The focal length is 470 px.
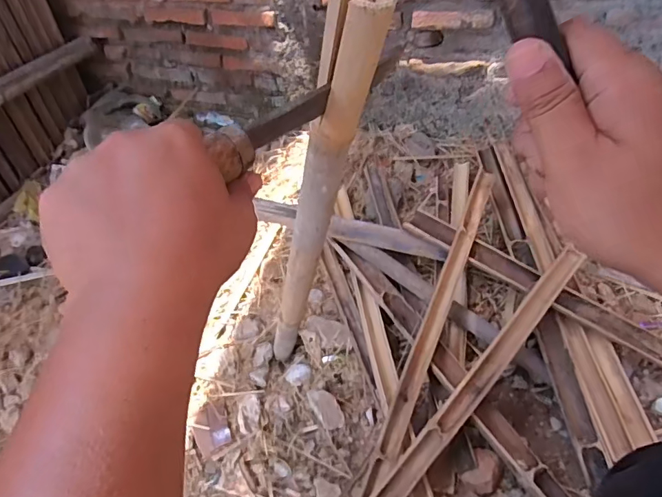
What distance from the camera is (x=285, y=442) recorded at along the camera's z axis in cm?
87.7

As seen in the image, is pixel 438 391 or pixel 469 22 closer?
pixel 438 391

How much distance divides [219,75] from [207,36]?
134 mm

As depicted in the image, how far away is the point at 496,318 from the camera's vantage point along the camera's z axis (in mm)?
1011

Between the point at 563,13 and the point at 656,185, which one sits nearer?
the point at 656,185

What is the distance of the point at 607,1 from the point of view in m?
1.179

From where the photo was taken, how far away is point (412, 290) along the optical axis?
1.002m

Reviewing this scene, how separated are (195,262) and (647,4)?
1433mm

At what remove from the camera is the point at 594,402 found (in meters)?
0.856

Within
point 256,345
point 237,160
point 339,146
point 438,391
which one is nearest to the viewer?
point 237,160

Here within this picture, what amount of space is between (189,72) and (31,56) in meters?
0.485

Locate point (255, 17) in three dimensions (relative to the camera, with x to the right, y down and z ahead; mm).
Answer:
(-232, -713, 1425)

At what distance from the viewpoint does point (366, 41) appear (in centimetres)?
31.5

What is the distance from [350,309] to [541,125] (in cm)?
82.9

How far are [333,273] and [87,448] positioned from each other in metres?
0.917

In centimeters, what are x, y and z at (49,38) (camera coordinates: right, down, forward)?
(-93.9, -69.8, 153.9)

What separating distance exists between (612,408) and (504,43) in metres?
0.938

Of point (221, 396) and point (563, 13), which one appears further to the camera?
point (563, 13)

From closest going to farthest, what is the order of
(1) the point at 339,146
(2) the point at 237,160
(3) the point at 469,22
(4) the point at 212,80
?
(2) the point at 237,160, (1) the point at 339,146, (3) the point at 469,22, (4) the point at 212,80

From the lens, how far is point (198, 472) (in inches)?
32.52

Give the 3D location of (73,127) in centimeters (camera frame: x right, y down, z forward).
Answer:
(-91.4, -43.0, 164.9)

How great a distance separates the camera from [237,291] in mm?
1094

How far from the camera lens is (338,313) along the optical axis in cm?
101.7
